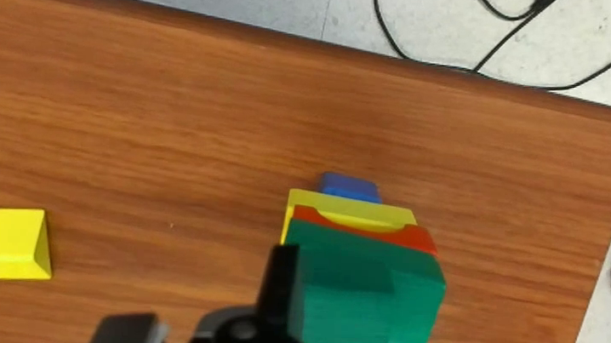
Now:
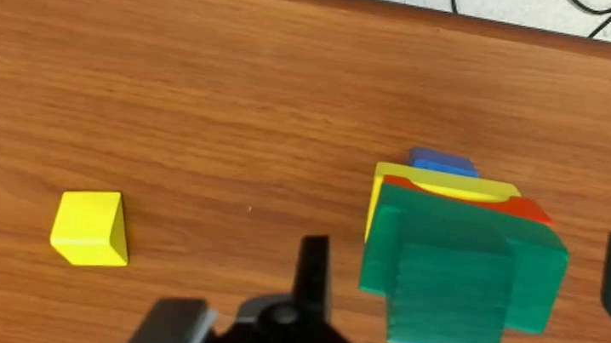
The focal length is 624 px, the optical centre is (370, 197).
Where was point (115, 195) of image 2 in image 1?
[39, 212]
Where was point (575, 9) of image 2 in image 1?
[490, 14]
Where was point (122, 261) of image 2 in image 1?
[45, 275]
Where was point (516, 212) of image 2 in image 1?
[406, 242]
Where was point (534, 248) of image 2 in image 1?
[418, 279]
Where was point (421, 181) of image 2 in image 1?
[327, 210]
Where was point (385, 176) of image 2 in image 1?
[296, 206]
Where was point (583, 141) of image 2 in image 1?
[474, 168]
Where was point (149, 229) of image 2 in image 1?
[72, 244]
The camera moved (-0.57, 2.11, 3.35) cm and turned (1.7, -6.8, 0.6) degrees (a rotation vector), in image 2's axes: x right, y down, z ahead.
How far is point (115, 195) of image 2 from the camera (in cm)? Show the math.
Match in image 1: (39, 212)
Lens distortion: small
Corrected for the turn = (39, 212) rotated by (-1.7, 6.8, -0.6) degrees = (129, 232)
Shift in y = 232 - 195 = 37 px
Pixels from centre = 232 - 197 = 35 px
Depth = (focal length × move down - pixels from centre × move ahead) / shift = (624 × 2.11 - 35 × 3.35) / 37 = (1316.64 - 117.25) / 37 = 1199.39 / 37 = 32.4 cm
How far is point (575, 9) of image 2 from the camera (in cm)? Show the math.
Match in image 1: (490, 14)
Lens distortion: small
Corrected for the turn = (490, 14) rotated by (-1.7, 6.8, -0.6) degrees = (566, 27)
Shift in y = 27 - 9 = 18 px
Pixels from centre = 27 - 197 = -170 px
Depth = (focal length × move down - pixels from centre × move ahead) / shift = (624 × 2.11 - (-170) × 3.35) / 18 = (1316.64 - (-569.5)) / 18 = 1886.14 / 18 = 104.8 cm
